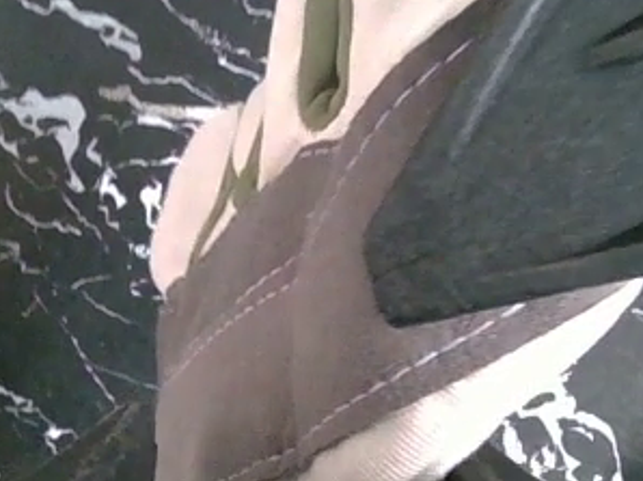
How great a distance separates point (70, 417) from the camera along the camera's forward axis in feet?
1.13

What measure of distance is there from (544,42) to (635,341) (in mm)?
341

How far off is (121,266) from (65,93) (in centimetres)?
9.0

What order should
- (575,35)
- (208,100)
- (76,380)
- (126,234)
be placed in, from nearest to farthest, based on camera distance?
(575,35) → (76,380) → (126,234) → (208,100)

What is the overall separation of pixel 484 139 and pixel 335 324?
0.03 m

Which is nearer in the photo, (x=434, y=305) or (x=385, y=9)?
(x=434, y=305)

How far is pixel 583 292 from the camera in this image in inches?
4.06

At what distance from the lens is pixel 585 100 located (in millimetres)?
93

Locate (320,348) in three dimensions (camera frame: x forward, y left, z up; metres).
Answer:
(0.116, 0.000, -0.015)

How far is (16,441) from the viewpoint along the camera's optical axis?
123mm

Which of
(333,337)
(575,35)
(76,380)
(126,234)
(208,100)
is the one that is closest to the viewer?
(575,35)

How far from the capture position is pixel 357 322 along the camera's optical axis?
112mm

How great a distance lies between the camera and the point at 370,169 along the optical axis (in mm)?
113

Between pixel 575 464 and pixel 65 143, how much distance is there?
322mm

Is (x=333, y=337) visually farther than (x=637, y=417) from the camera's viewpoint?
No

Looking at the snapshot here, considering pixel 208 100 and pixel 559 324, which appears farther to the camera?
pixel 208 100

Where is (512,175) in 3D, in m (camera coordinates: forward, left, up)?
(0.097, -0.021, 0.007)

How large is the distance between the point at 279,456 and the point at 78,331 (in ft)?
0.85

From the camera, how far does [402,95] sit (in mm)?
112

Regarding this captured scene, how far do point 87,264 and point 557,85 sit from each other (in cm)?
30.8

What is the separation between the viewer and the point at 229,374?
13.1cm

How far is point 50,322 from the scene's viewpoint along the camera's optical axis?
0.36 metres

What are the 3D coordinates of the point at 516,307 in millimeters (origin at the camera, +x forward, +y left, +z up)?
(105, -24, -8)
